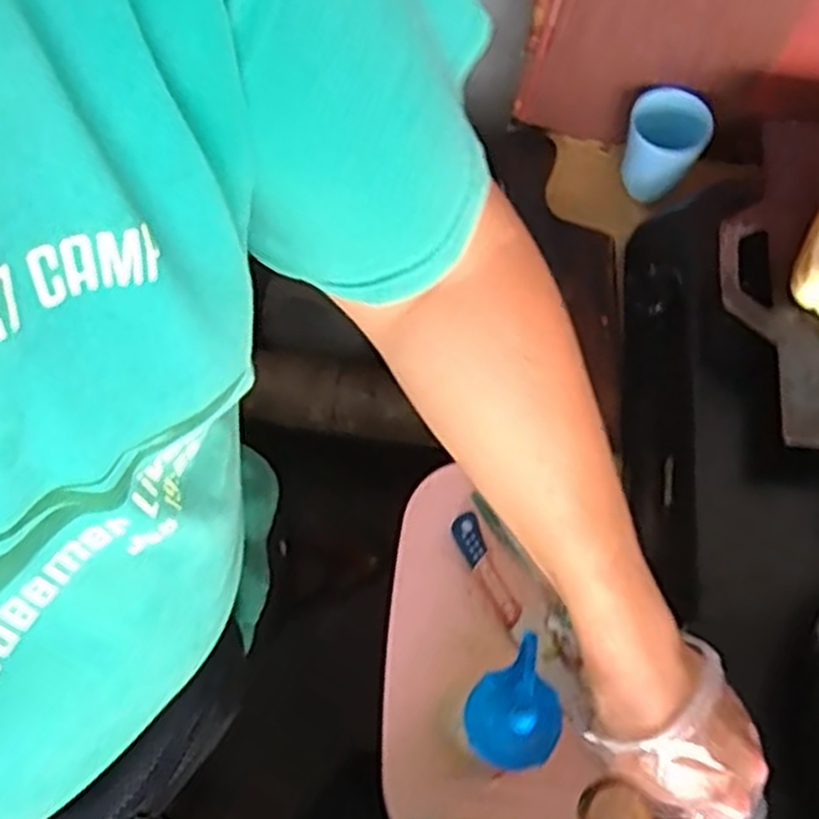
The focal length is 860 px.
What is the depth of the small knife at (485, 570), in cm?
73.0
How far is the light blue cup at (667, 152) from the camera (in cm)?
86.0
